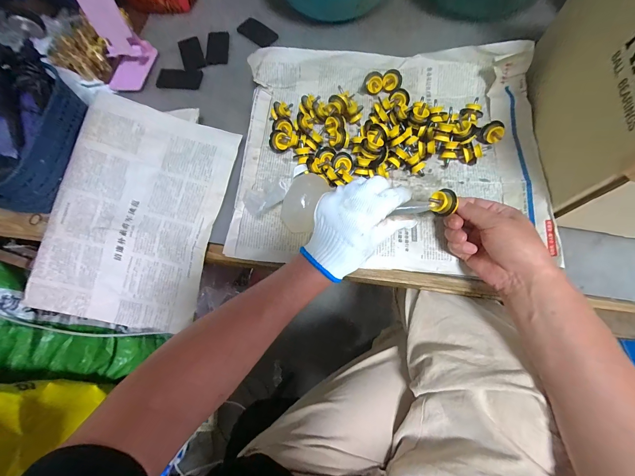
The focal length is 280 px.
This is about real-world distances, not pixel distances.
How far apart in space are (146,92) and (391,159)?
456 millimetres

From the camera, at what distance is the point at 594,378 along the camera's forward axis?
0.781 ft

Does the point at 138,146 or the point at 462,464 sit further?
the point at 138,146

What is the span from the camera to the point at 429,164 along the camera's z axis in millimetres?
431

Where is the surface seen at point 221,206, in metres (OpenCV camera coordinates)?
(-0.147, -0.048, 0.423)

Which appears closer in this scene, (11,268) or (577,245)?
(577,245)

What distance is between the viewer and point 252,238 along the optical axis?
407mm

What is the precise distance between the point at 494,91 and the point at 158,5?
667 mm

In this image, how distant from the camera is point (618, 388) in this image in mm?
227

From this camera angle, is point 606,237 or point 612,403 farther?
point 606,237

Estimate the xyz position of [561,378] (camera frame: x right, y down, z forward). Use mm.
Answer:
(226, 131, 256)

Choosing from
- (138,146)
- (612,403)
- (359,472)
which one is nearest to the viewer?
(612,403)

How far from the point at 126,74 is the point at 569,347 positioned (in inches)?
30.26

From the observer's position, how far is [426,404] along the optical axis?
13.24 inches

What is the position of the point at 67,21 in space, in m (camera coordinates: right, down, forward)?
(-0.494, -0.428, 0.545)

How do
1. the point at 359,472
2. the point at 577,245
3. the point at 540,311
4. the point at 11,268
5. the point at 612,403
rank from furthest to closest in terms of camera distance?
the point at 11,268 > the point at 577,245 > the point at 359,472 > the point at 540,311 > the point at 612,403

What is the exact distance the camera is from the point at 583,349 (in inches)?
9.77

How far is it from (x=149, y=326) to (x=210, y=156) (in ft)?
0.914

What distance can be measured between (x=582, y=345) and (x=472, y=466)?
0.531 ft

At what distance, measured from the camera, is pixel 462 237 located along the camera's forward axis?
1.093 ft

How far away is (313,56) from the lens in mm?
476

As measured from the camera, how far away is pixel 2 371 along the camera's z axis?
0.526m

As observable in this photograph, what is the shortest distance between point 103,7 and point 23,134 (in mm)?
238
